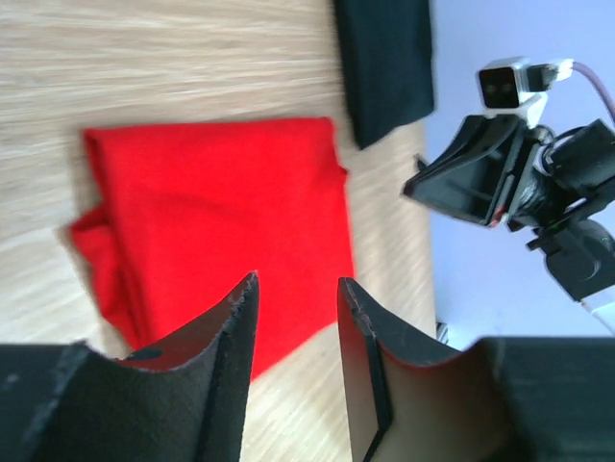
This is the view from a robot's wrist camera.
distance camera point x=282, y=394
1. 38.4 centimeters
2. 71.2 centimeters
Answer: 1
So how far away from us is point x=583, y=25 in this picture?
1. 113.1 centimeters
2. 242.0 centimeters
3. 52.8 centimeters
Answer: 3
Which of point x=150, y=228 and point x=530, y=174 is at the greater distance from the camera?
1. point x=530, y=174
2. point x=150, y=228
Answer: 1
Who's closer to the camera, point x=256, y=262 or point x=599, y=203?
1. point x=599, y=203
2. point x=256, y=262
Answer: 2
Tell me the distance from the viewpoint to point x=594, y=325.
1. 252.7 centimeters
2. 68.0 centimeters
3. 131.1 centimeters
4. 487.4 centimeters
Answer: 2
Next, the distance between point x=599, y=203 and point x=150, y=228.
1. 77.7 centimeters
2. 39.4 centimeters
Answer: 2
